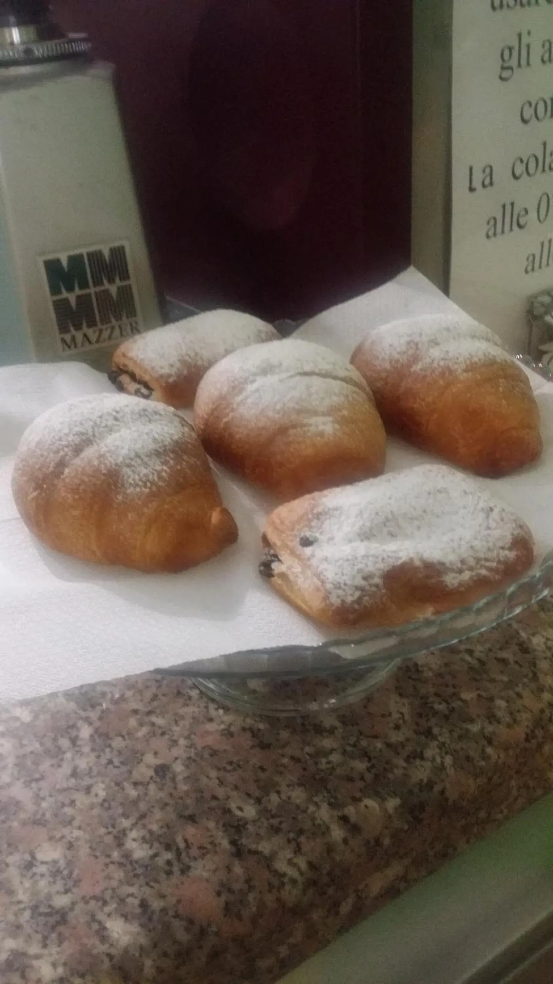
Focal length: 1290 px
Judging by the image, how wide do you think the coffee grinder label near column 91, row 296 is (cm)? A rough figure will do.
5 centimeters
How much distance lies between the croissant near column 393, row 549 and the coffee grinder label near column 91, row 296, point to point (cm)? A rough figure will do.
30 centimeters
How long is the croissant near column 393, row 549 from one end to the other (cm)? A rough figure will do.
12 centimeters
Where along the depth axis is the coffee grinder label near column 91, row 296, counting from the camera (cm)? A rough figure will do.
76 centimeters
